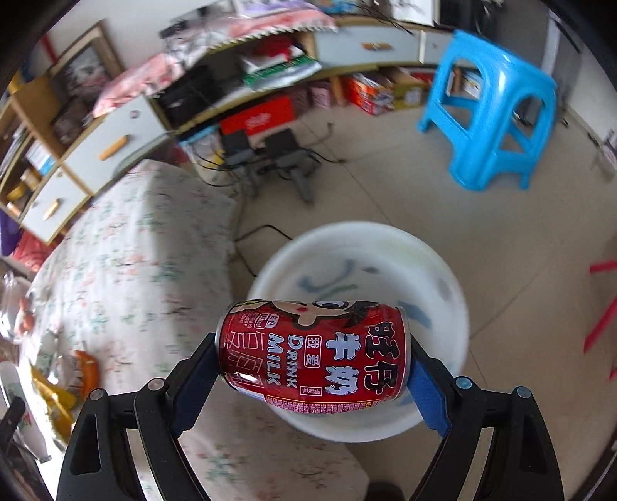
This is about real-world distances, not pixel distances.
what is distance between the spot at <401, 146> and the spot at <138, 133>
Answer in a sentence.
The segment joining the spot at <401, 146> and the spot at <138, 133> has a length of 872 millimeters.
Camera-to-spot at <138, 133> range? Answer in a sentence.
In this image, the depth of the spot at <138, 133> is roughly 506 millimeters.
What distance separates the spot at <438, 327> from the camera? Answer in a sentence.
The spot at <438, 327> sits 204 millimeters from the camera.
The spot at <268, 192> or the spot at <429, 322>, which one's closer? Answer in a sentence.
Of the spot at <268, 192> and the spot at <429, 322>, the one nearer the lens is the spot at <429, 322>.
